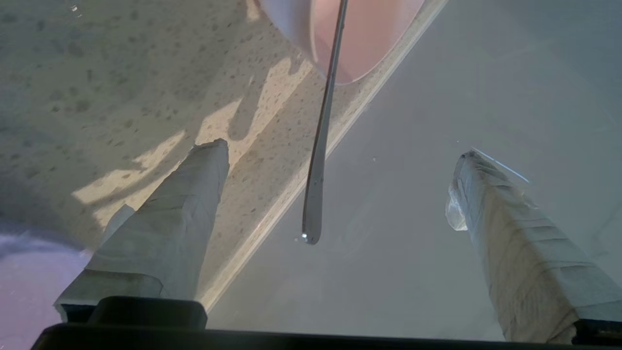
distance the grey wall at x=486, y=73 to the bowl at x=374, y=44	9.4 centimeters
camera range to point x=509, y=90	21.6 centimeters
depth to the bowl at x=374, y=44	18.8 centimeters
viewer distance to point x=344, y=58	17.3 centimeters
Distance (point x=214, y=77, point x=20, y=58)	7.7 centimeters
